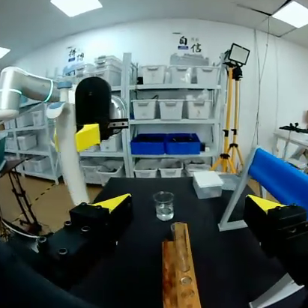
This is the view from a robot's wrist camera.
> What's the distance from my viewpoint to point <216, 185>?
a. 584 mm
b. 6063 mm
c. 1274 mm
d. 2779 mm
a
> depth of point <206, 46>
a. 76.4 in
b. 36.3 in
a
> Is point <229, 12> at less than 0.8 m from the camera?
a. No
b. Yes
a
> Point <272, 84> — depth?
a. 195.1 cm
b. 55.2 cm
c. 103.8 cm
a
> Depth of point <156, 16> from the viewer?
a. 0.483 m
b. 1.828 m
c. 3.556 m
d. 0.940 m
b
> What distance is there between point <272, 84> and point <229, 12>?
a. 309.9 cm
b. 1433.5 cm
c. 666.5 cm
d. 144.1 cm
d
